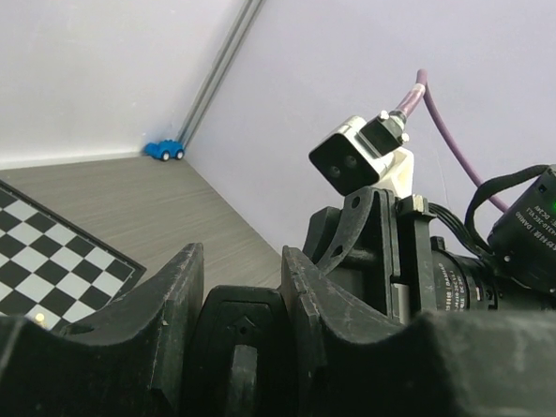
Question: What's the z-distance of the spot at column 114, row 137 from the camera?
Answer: 86.4 cm.

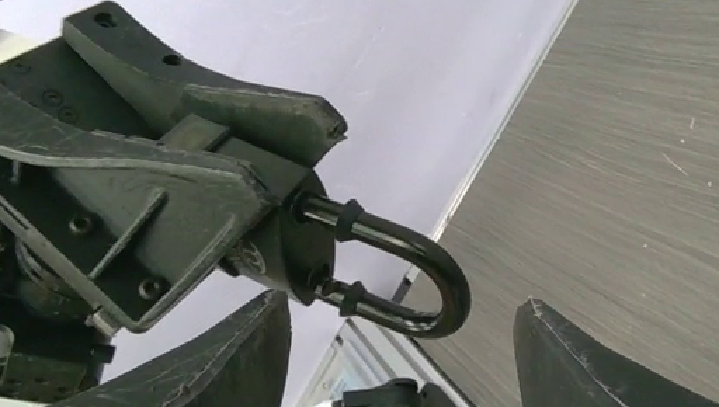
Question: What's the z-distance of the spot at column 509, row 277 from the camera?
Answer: 62.5 cm.

